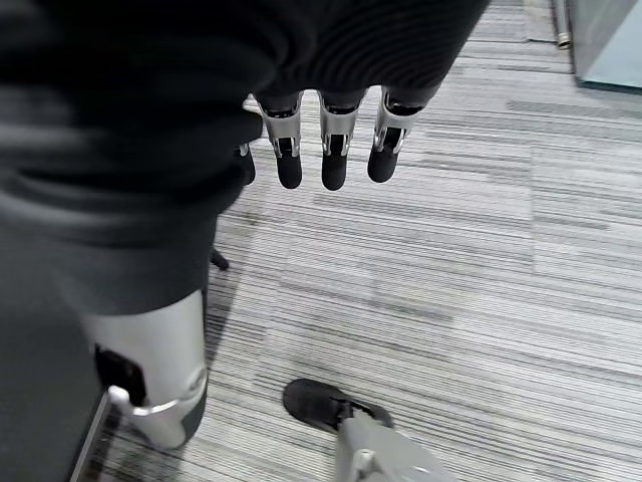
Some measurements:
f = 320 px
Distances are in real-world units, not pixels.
The point at (x=553, y=241) is how far from the point at (x=597, y=88)?
approx. 396mm
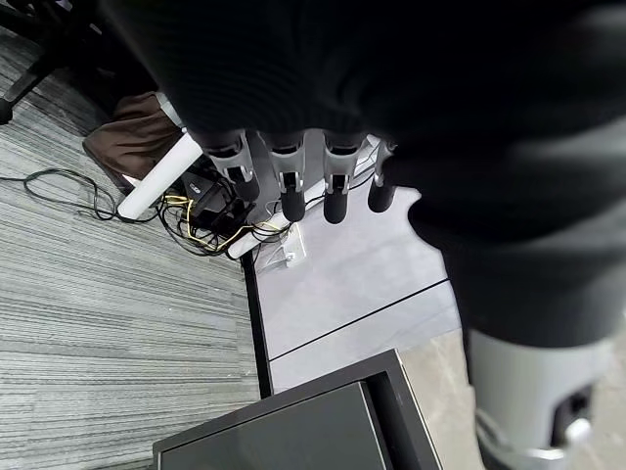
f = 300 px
The point at (x=380, y=310) is how far from the point at (x=189, y=215)?
approx. 618mm
